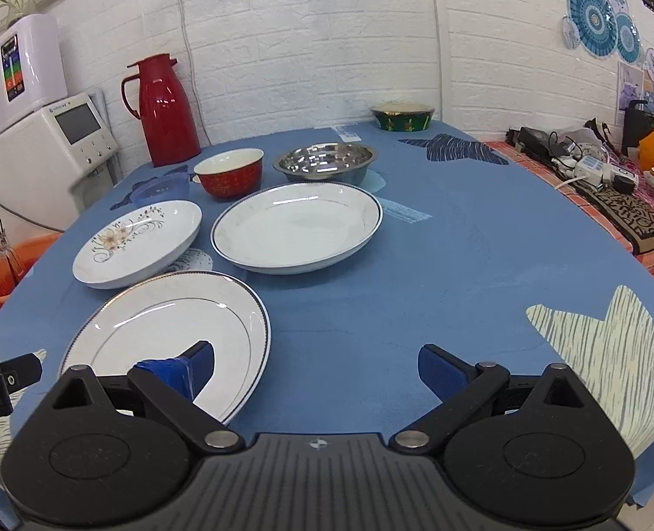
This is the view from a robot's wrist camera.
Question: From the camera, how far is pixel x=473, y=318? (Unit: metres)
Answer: Roughly 0.23 metres.

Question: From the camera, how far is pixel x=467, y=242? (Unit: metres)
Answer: Roughly 0.32 metres.

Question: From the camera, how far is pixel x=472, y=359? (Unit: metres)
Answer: Roughly 0.20 metres.

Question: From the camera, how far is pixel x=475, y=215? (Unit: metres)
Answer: Roughly 0.36 metres.

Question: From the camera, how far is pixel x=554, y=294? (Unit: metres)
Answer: Roughly 0.24 metres.

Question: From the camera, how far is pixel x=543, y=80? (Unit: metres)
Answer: Roughly 0.75 metres.

